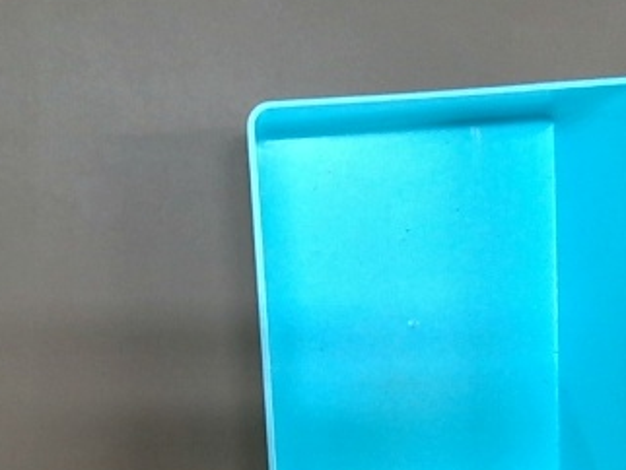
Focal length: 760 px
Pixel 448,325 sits 57.4 centimetres from the camera.
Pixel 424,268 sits 56.9 centimetres from the camera.
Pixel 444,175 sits 56.8 centimetres from the camera.
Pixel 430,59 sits 56.3 centimetres from the camera.
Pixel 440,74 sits 56.5 centimetres from the camera.
